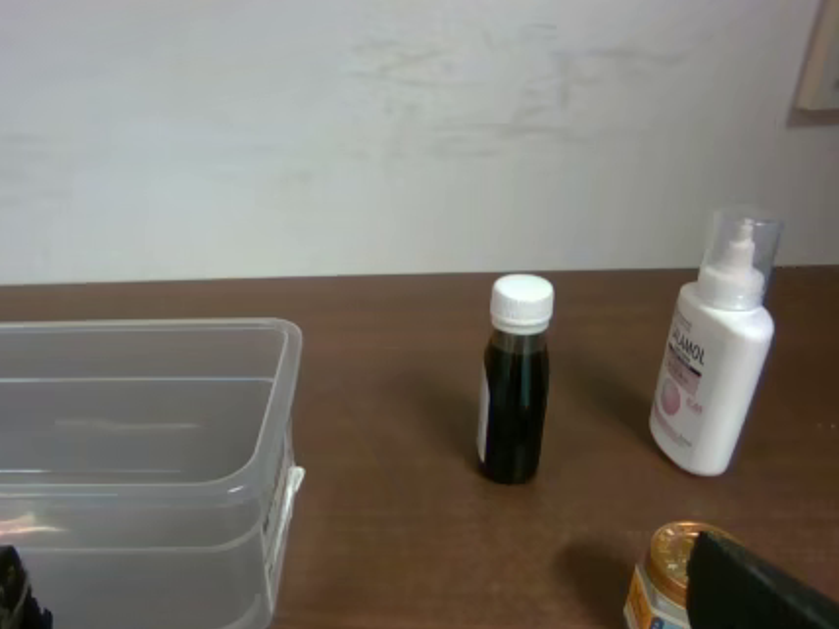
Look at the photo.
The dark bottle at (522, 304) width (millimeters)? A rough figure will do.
I'd put it at 33mm.

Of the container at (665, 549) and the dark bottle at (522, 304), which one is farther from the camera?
the dark bottle

